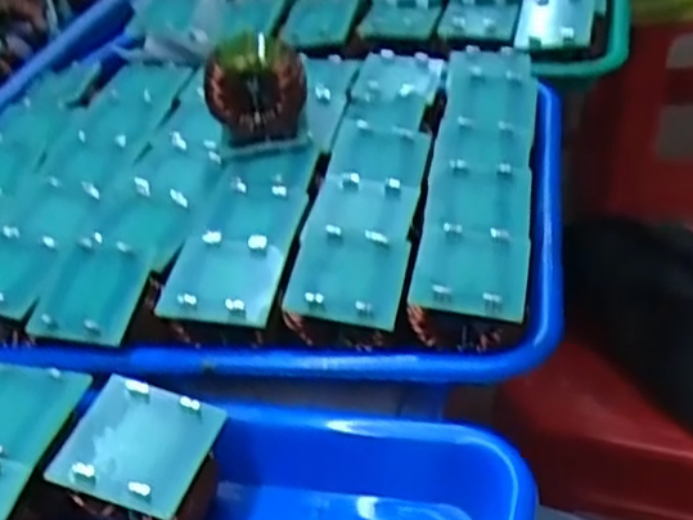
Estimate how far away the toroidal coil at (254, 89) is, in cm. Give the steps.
Opposite edges: (253, 32), (253, 144)
Physical size ≈ 5.6 cm
Size in pixels = 144 - 32 = 112 px
Focal length ≈ 890 px
Depth = focal length × physical size / size in pixels = 890 × 5.6 / 112 = 44.5 cm
